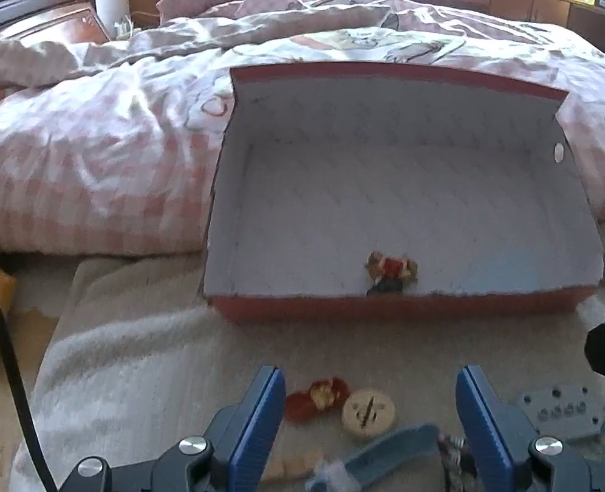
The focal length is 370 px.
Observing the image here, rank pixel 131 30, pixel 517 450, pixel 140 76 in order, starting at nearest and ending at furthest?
pixel 517 450
pixel 140 76
pixel 131 30

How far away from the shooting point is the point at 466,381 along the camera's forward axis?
0.323 ft

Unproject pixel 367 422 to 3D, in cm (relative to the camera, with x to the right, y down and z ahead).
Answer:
(3.3, 9.6, 18.5)

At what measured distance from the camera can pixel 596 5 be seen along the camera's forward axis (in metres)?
1.34

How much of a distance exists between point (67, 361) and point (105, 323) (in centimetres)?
4.6

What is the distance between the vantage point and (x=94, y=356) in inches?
9.71

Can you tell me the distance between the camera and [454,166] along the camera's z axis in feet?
1.02

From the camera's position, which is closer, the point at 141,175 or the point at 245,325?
the point at 245,325

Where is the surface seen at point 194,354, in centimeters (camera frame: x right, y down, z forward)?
(-7.8, 7.3, 24.6)

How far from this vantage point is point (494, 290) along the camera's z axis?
25.1 centimetres

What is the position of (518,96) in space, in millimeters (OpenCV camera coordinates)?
(172, -129, 253)

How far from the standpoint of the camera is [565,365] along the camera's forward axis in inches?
7.98

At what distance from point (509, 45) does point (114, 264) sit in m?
0.60

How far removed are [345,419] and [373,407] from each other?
1.8 centimetres

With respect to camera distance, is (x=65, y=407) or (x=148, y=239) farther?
(x=148, y=239)

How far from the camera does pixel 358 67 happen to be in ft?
0.83

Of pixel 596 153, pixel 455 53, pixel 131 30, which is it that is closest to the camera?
pixel 596 153

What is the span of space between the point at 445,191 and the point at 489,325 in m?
0.12

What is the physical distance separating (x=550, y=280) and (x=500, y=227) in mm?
62

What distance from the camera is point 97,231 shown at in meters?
0.30

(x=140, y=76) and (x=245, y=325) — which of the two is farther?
(x=140, y=76)

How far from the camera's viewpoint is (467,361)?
21.9 cm

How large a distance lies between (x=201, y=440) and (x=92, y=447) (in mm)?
185
